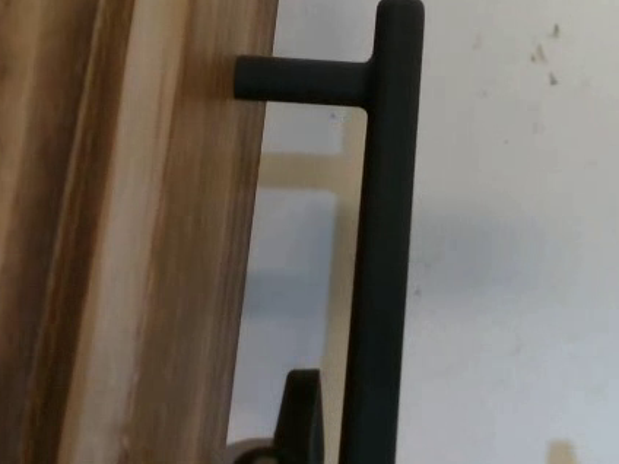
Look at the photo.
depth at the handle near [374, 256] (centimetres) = 23.9
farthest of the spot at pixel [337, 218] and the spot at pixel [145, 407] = spot at pixel [337, 218]
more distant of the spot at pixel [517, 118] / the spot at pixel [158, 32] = spot at pixel [517, 118]
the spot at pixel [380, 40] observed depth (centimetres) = 26.0
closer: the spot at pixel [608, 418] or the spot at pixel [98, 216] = spot at pixel [98, 216]
